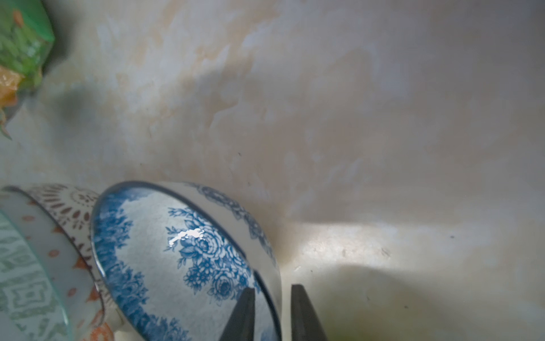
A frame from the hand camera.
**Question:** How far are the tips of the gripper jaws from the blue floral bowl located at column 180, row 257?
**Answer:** 71 mm

